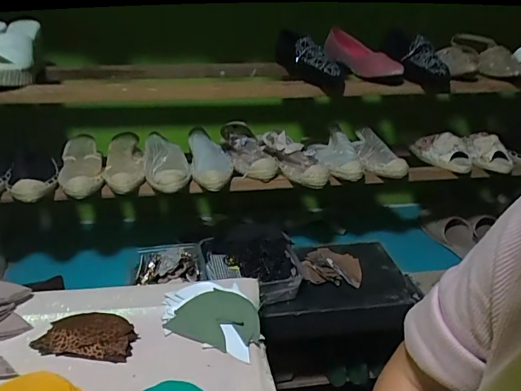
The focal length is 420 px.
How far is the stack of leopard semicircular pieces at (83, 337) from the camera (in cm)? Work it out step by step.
Edges: (30, 342), (131, 353)
Real span ≈ 15.3 cm
Apparent span = √((131 - 30)² + (353 - 342)²) = 102 px
Distance from the camera = focal length × real span / apparent span = 420 × 15.3 / 102 = 63.0 cm
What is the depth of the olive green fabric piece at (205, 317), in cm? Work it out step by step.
Edges: (175, 310), (257, 341)
Real span ≈ 13.8 cm
Apparent span = √((257 - 175)² + (341 - 310)²) = 88 px
Distance from the camera = focal length × real span / apparent span = 420 × 13.8 / 88 = 65.9 cm
